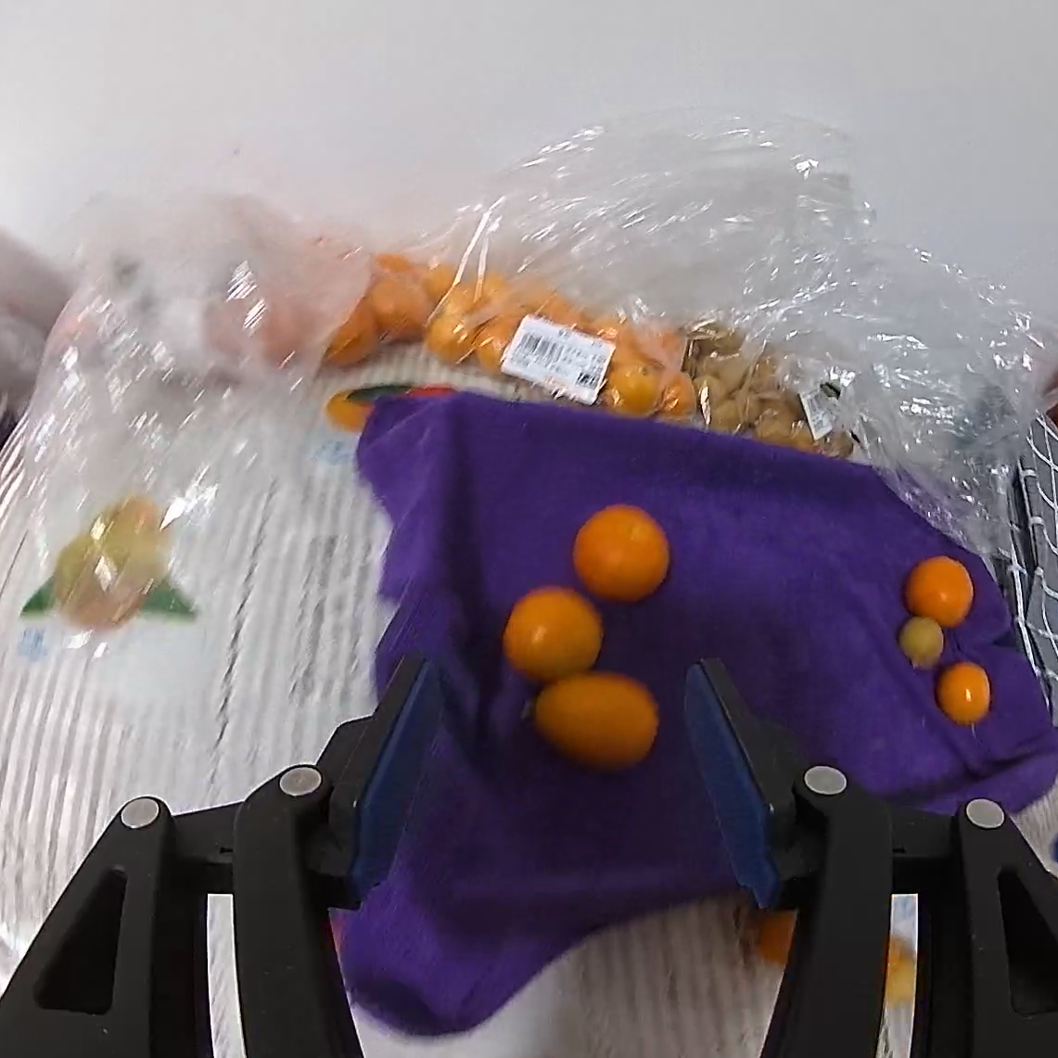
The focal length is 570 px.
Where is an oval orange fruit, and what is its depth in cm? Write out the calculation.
Position in the image: (595, 719)
Edge pixels: (532, 720), (658, 720)
Apparent size = 658 - 532 = 126 px
Physical size ≈ 4.3 cm
Depth = focal length × physical size / apparent size = 570 × 4.3 / 126 = 19.5 cm
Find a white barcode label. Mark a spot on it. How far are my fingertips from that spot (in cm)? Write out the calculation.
Where the fingertips would meet: at (561, 674), depth ≈ 13.1 cm
White barcode label: at (558, 360), depth ≈ 31.9 cm
Forward = object depth - fingertip depth = 31.9 - 13.1 = 18.8 cm
Right of the fingertips ≈ -0.2 cm
Down from the fingertips ≈ -13.0 cm
Distance = √(forward² + right² + down²) = √(18.8² + (-0.2)² + (-13.0)²) = 22.9 cm
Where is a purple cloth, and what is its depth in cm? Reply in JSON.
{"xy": [758, 531], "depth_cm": 29.9}
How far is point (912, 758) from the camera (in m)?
0.227
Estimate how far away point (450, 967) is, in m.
0.122
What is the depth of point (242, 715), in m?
0.172
